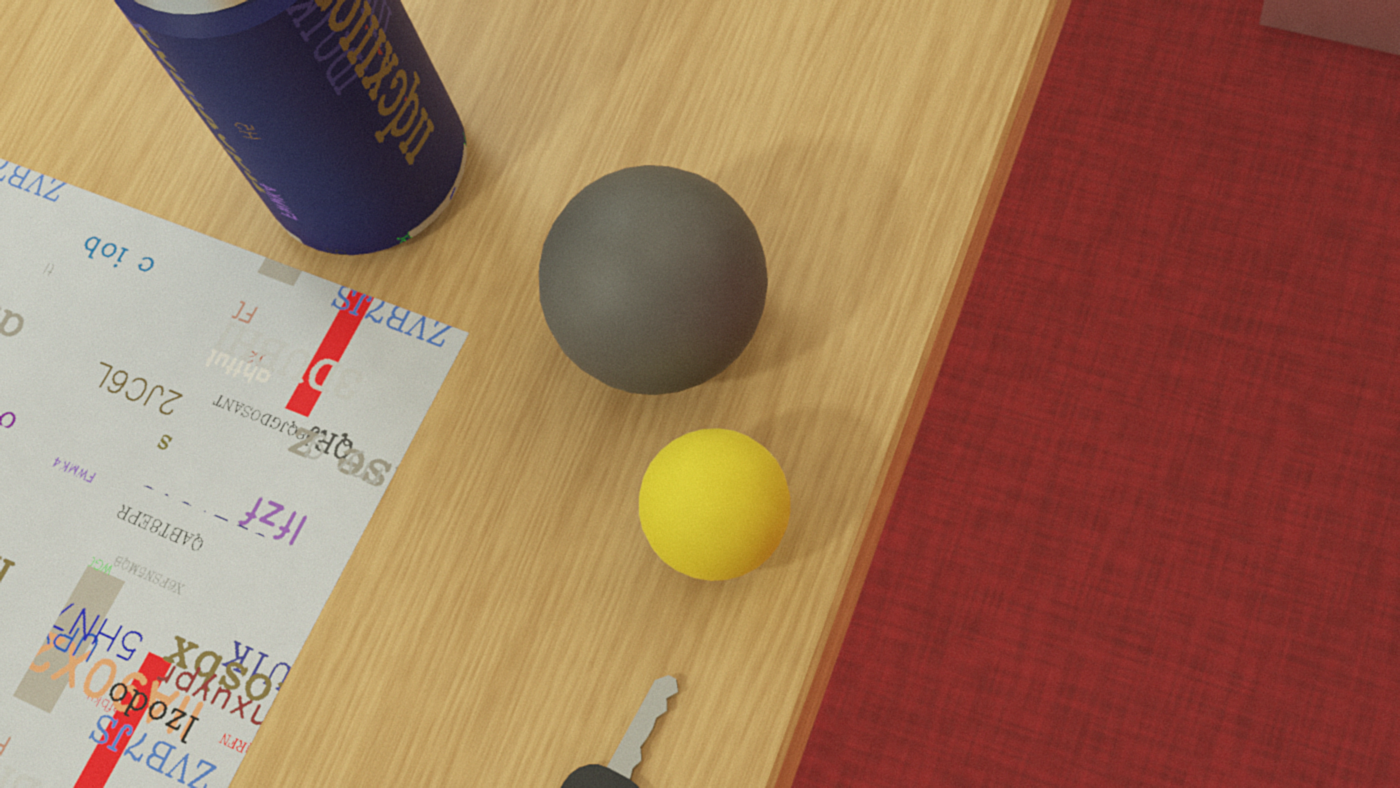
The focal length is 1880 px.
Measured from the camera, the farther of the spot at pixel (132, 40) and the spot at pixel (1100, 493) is the spot at pixel (1100, 493).
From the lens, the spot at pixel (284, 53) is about 50.0 centimeters away.
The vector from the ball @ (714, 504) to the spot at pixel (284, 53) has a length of 16.6 centimeters.
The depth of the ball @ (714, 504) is 50.9 centimeters.
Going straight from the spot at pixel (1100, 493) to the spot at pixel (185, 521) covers 103.7 centimeters.
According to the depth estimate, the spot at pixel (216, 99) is 51.8 centimeters from the camera.
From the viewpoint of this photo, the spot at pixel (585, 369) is 54.1 centimeters away.
